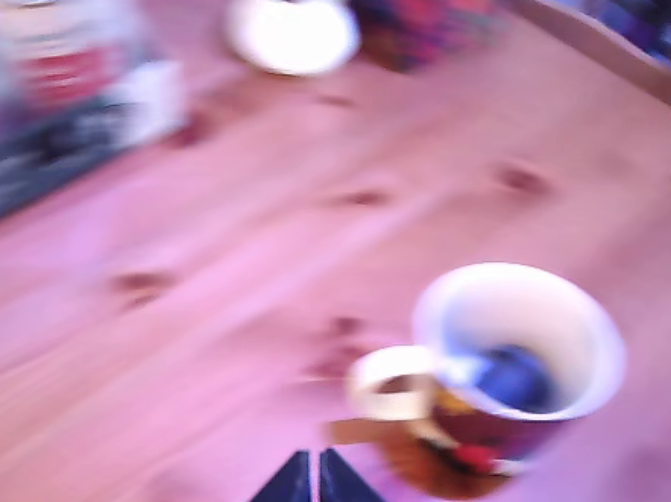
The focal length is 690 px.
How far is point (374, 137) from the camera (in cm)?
48.9
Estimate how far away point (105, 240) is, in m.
0.427
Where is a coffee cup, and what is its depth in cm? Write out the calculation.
Location: (515, 355)
Opposite edges: (425, 440), (575, 285)
Size in pixels = sqrt((575 - 425)**2 + (440 - 285)**2) = 216 px
True size ~ 10.0 cm
Distance = focal length * true size / size in pixels = 690 * 10.0 / 216 = 31.9 cm
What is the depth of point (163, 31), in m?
0.550
